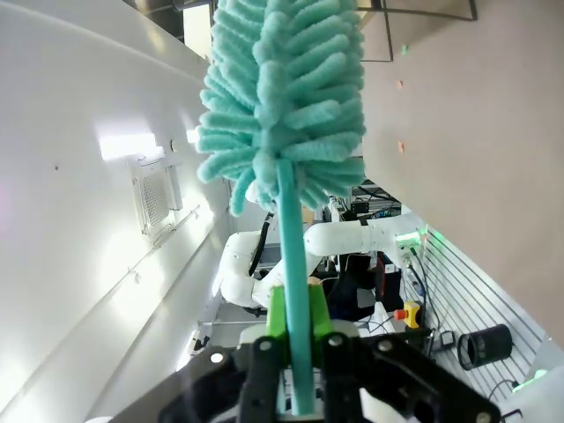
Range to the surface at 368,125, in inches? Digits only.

41.2

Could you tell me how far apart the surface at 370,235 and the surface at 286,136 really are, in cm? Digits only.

92.8

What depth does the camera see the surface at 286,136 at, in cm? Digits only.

12.7

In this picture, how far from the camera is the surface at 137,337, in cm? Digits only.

247.9

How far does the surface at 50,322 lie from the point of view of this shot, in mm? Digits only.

1516

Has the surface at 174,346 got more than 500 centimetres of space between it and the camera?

no

